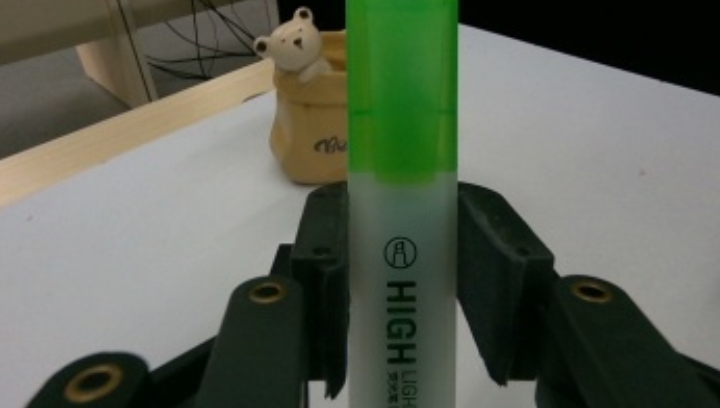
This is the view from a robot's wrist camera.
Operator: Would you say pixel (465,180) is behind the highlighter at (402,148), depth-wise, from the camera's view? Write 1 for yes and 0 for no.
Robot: 1
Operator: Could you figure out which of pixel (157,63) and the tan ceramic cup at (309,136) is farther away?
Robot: pixel (157,63)
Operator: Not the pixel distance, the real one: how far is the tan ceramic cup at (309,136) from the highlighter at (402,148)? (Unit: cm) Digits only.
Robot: 19.3
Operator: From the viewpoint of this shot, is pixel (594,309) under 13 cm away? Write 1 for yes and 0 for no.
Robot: 1
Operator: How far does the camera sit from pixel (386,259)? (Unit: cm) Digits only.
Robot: 8.9
